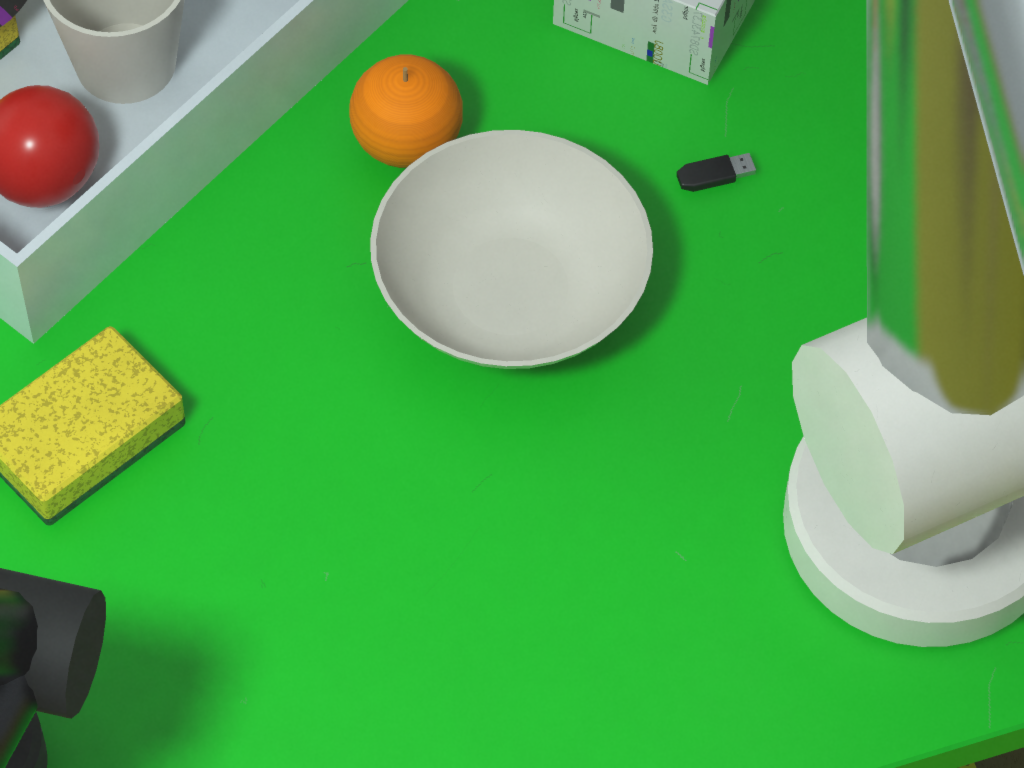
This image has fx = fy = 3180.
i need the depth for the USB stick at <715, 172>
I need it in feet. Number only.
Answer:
5.7
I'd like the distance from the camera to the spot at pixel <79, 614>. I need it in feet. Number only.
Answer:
4.5
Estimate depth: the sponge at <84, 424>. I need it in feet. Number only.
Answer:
5.4
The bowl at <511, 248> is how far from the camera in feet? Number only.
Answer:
5.6
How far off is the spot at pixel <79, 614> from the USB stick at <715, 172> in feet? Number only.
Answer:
1.7
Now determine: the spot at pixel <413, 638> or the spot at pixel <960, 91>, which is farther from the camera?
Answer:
spot at pixel <413, 638>
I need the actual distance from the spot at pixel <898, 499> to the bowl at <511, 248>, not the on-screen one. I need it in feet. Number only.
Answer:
1.1
